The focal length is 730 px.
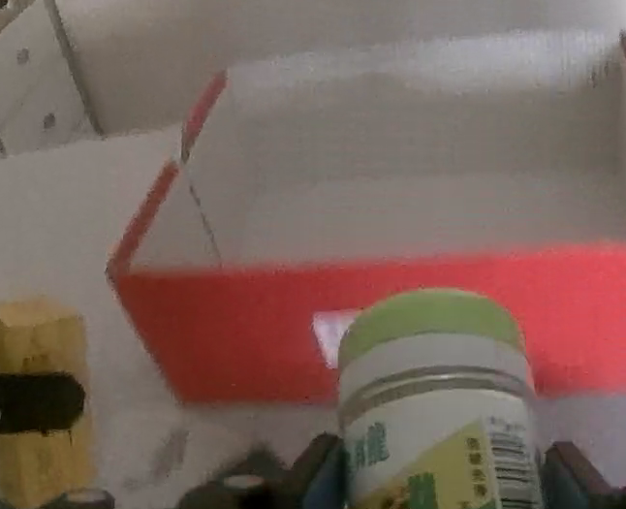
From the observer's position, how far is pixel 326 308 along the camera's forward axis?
1.043ft

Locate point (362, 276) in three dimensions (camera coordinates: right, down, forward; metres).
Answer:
(0.021, 0.009, 0.299)

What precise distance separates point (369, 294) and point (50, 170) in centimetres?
46.3

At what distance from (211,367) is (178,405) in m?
0.05

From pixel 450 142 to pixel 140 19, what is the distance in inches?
36.92

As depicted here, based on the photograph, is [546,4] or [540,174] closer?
[540,174]

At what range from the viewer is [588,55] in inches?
16.49

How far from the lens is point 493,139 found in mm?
473

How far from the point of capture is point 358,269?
29.6cm

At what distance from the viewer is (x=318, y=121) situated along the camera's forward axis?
1.610ft

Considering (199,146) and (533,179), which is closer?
(199,146)

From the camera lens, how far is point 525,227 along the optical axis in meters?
0.44

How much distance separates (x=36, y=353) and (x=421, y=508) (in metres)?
0.14

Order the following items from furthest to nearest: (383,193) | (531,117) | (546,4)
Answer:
1. (546,4)
2. (383,193)
3. (531,117)

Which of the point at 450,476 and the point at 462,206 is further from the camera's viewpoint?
the point at 462,206

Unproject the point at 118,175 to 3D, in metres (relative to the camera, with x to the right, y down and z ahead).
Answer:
(-0.172, -0.069, 0.618)

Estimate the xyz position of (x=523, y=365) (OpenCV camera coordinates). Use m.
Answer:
(0.045, 0.024, 0.148)

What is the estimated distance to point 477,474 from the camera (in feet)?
0.41

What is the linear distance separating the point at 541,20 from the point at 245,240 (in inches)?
34.42

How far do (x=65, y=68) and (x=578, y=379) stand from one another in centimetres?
118.4

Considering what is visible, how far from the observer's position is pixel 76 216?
1.921 ft

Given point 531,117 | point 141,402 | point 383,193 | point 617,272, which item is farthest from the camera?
point 383,193

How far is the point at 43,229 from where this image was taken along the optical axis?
586 mm
